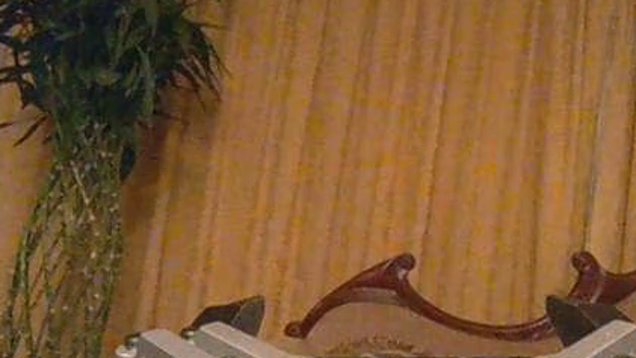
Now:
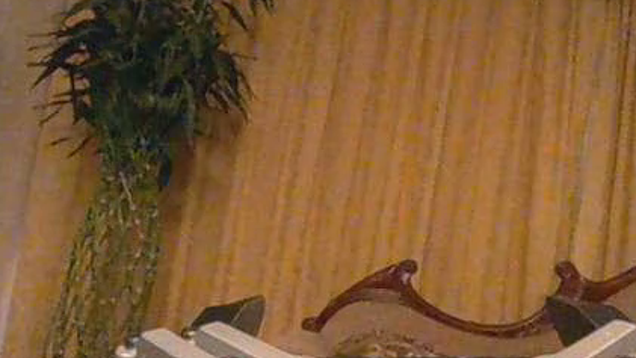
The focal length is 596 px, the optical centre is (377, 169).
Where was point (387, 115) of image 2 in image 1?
[378, 93]
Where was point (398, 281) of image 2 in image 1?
[393, 279]
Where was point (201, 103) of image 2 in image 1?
[168, 81]
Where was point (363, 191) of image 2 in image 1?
[353, 178]
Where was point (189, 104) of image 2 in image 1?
[147, 81]
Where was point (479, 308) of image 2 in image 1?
[485, 308]
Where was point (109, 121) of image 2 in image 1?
[56, 102]
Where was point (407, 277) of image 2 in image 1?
[403, 273]
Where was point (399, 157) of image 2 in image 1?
[393, 140]
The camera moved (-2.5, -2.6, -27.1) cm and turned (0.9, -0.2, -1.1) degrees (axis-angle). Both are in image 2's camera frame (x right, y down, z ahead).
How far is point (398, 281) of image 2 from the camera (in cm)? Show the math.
In image 1: (393, 279)
Lens distortion: small
With the camera's turn undone = (393, 279) rotated by (-0.9, 0.2, 1.1) degrees = (393, 289)
Parallax in y = 289 - 281 = 8 px, too small to triangulate
Depth ~ 213.2 cm
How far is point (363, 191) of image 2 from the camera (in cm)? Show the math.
In image 1: (353, 178)
Lens distortion: small
With the camera's turn undone = (353, 178) rotated by (-0.9, 0.2, 1.1) degrees = (355, 187)
Parallax in x = 355 - 363 = -8 px, too small to triangulate
Depth ~ 269.4 cm
